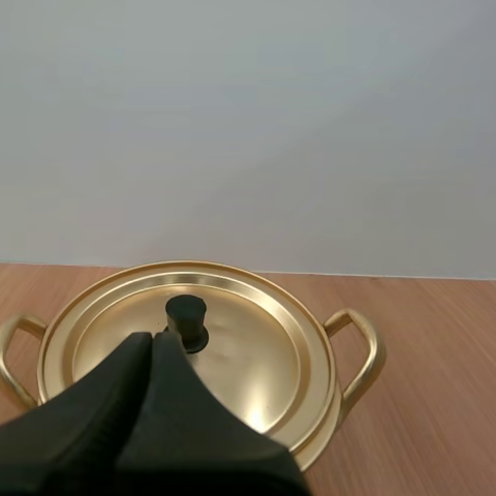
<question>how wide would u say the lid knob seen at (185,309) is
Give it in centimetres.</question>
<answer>1.8cm.</answer>
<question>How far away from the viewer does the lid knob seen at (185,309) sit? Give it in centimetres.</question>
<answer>21.1cm.</answer>
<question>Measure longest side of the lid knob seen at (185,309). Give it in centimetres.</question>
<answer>3.1cm.</answer>
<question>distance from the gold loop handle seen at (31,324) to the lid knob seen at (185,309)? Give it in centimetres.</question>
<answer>8.5cm.</answer>
